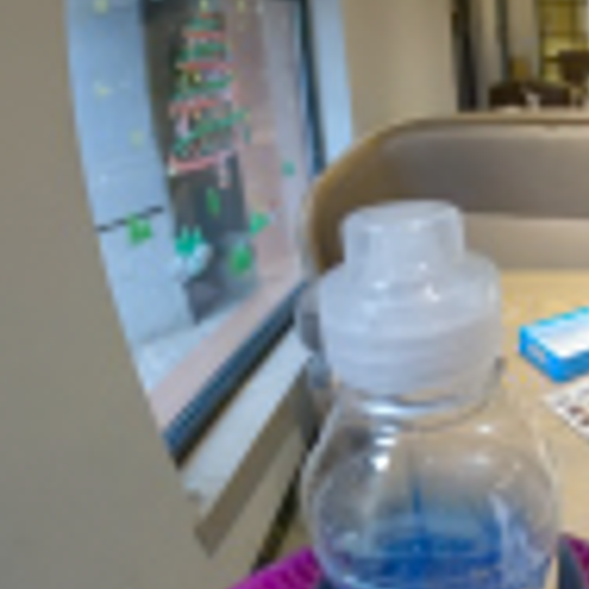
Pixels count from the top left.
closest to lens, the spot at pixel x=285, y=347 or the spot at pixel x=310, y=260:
The spot at pixel x=310, y=260.
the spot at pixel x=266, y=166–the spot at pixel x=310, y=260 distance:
1.4 ft.
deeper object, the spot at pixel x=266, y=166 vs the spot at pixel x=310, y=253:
The spot at pixel x=266, y=166.
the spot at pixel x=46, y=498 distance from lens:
2.1 ft.
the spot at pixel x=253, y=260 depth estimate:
5.1 ft.
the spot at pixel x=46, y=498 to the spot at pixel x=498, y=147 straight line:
4.7 ft.
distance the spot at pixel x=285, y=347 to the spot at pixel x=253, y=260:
0.9 ft.
